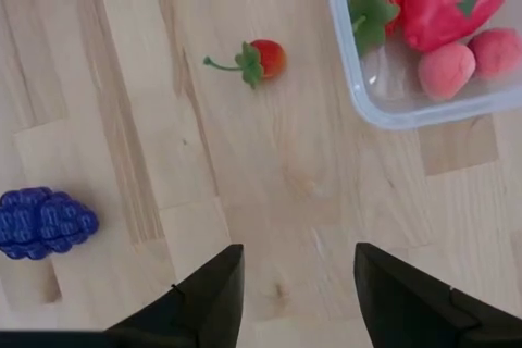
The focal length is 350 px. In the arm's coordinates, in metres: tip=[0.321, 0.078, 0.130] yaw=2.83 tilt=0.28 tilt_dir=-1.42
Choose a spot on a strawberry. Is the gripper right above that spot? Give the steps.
Strawberry: at (262, 58)
Where the gripper would land: (304, 203)
Error right in the picture ≈ -0.027 m
Error up in the picture ≈ 0.092 m
Picture right, in the arm's axes = (cos(yaw), sin(yaw)) = (cos(2.83), sin(2.83)) = (-0.952, 0.307)
Picture up, in the arm's axes = (-sin(yaw), cos(yaw)) = (-0.307, -0.952)
Move = error right × picture right + error up × picture up = -0.027 × (-0.952, 0.307) + 0.092 × (-0.307, -0.952) = (-0.003, -0.096) m
New position = tip + move = (0.321, 0.078) + (-0.003, -0.096) = (0.318, -0.018) m
Length of the move = √((-0.003)² + (-0.096)²) = 0.096 m
Lined up (within 0.02 m)? 0.096 ≥ 0.02, so no
